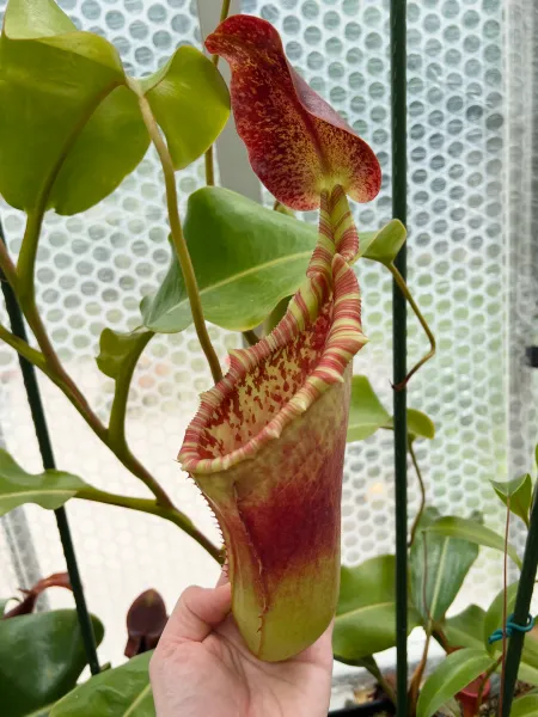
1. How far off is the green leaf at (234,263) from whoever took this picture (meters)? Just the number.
0.516
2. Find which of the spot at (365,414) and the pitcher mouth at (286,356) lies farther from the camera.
spot at (365,414)
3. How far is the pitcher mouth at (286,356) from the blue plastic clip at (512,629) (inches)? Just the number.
8.1
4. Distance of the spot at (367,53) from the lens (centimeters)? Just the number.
68.2
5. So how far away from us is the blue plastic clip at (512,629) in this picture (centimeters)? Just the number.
51.2
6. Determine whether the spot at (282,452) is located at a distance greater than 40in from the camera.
no
